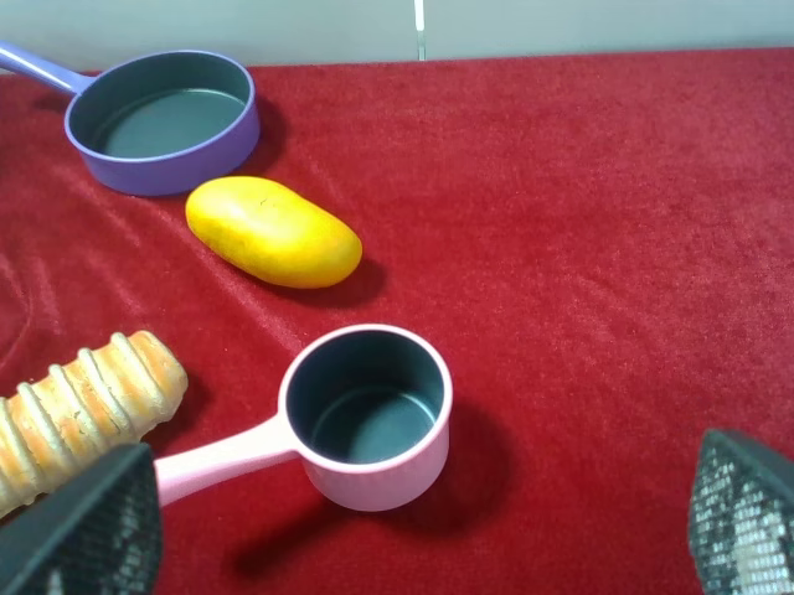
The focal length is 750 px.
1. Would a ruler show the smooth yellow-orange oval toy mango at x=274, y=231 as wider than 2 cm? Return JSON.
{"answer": true}
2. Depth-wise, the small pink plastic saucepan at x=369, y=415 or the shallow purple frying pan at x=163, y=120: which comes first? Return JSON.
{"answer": "small pink plastic saucepan"}
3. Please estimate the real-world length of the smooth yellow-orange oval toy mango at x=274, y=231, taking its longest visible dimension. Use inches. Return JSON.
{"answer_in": 4.4}
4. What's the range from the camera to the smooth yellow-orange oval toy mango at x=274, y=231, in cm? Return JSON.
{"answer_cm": 46.2}
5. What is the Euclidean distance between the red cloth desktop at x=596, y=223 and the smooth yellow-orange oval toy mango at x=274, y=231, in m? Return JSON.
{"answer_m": 0.220}
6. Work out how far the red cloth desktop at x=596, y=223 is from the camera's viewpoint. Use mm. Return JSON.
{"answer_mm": 523}
